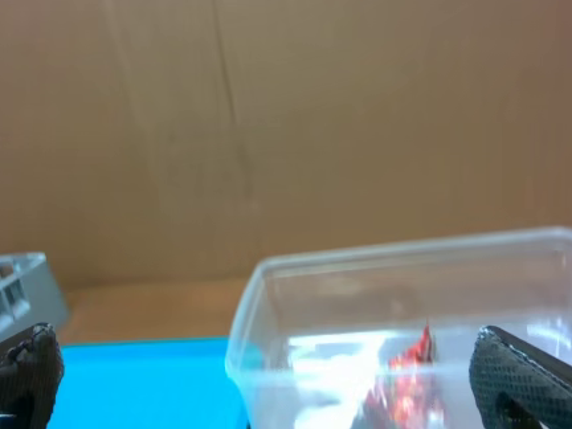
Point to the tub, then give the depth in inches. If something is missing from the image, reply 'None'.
<413, 311>, 18.4 inches
